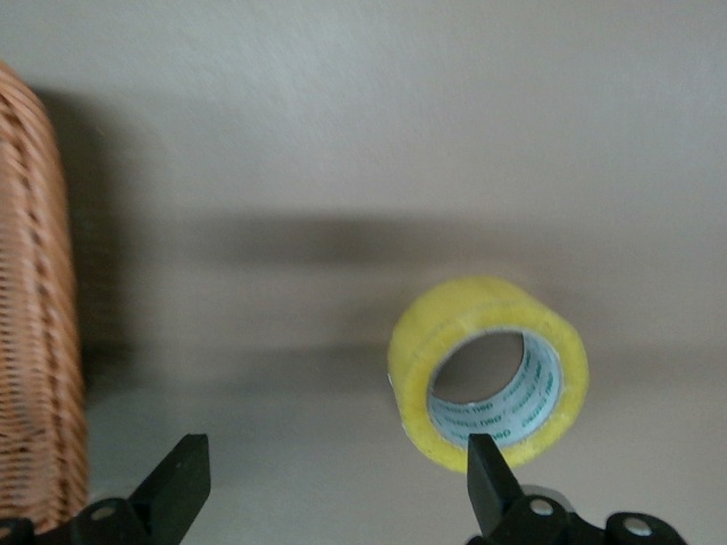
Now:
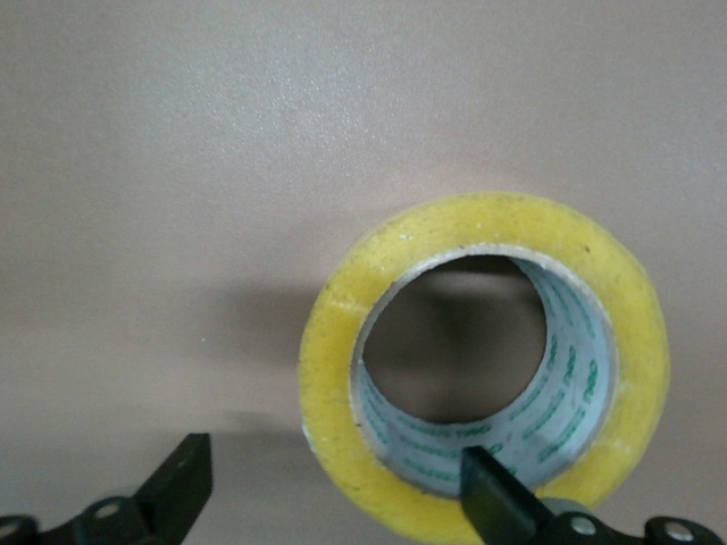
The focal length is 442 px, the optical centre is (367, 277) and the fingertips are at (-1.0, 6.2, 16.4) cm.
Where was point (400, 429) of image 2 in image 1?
[445, 414]
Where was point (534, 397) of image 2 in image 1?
[517, 386]
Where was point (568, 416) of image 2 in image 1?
[537, 400]
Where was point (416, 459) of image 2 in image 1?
[456, 430]
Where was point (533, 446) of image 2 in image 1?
[518, 417]
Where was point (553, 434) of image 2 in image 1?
[529, 410]
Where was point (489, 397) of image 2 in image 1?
[490, 385]
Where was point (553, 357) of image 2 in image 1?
[528, 363]
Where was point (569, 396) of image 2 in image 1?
[538, 389]
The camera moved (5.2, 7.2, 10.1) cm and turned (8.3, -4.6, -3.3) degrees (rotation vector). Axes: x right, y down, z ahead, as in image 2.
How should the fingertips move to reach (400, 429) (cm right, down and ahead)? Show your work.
Same point in image 1: (445, 414)
Lens distortion: small
Without the rotation = (445, 414) rotated by (-8.3, 4.6, 3.3) degrees = (477, 497)
Shift in x = 477 - 400 = 77 px
Pixels from centre = 477 - 367 = 110 px
Depth = (focal length · move right - pixels from centre · move ahead) / shift = (442 · 5.2 - 110 · 10.1) / 77 = (2298.4 - 1111) / 77 = 1187.4 / 77 = 15.4 cm
Right of the camera = (x - centre x) · depth / focal length = (400 - 367) · 15.4 / 442 = 1.1 cm
Down from the camera = (y - centre y) · depth / focal length = (429 - 277) · 15.4 / 442 = 5.3 cm
From the fingertips = (right, down, depth) - fingertips = (1.1, 5.3, 15.4) - (-1.0, 6.2, 16.4) = (2.1, -0.9, -1.0) cm
Between the fingers? maybe
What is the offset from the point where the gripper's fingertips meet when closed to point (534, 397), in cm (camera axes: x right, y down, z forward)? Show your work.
Same point in image 1: (517, 386)
Lens distortion: small
Without the rotation = (517, 386) rotated by (-8.3, 4.6, 3.3) degrees = (558, 472)
Shift in y = 472 - 397 = 75 px
Pixels from centre = 472 - 277 = 195 px
Depth = (focal length · move down - pixels from centre · move ahead) / shift = (442 · 7.2 - 195 · 10.1) / 75 = (3182.4 - 1969.5) / 75 = 1212.9 / 75 = 16.2 cm
Right of the camera = (x - centre x) · depth / focal length = (534 - 367) · 16.2 / 442 = 6.1 cm
Down from the camera = (y - centre y) · depth / focal length = (397 - 277) · 16.2 / 442 = 4.4 cm
From the fingertips = (right, down, depth) - fingertips = (6.1, 4.4, 16.2) - (-1.0, 6.2, 16.4) = (7.1, -1.8, -0.2) cm
Between the fingers? no
